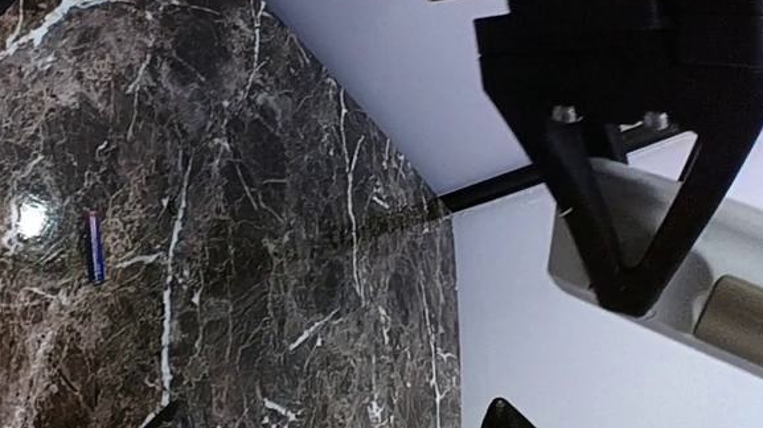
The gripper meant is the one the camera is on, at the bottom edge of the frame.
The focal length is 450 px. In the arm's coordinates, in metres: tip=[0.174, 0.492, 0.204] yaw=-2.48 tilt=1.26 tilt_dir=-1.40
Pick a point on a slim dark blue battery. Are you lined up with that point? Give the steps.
Slim dark blue battery: at (93, 222)
Spot straight below the gripper: (37, 403)
Gap right in the image ≈ 0.008 m
Gap up in the image ≈ 0.110 m
Image right, in the arm's axes = (cos(yaw), sin(yaw)) = (cos(-2.48), sin(-2.48)) = (-0.789, -0.614)
Image up, in the arm's axes = (-sin(yaw), cos(yaw)) = (0.614, -0.789)
Move = gap right · image right + gap up · image up = 0.008 · (-0.789, -0.614) + 0.110 · (0.614, -0.789) = (0.061, -0.092) m
Target = tip + move = (0.174, 0.492) + (0.061, -0.092) = (0.235, 0.400) m
Length of the move = √(0.061² + (-0.092)²) = 0.110 m
Lined up (within 0.02 m)? 0.110 ≥ 0.02, so no
